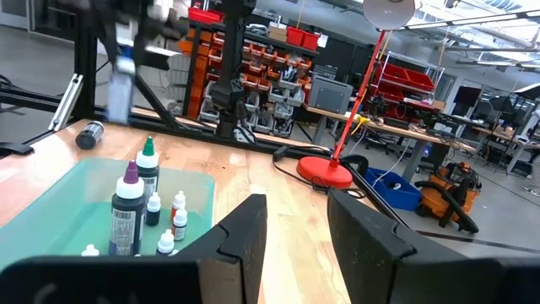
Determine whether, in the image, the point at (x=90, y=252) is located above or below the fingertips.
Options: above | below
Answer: below
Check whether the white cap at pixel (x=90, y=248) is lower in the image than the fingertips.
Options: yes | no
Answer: yes
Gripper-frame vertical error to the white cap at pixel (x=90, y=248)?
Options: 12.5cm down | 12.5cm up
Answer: 12.5cm down
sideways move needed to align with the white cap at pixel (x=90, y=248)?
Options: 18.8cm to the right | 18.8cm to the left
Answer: 18.8cm to the left
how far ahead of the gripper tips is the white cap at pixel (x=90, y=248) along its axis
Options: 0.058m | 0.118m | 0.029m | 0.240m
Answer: 0.118m
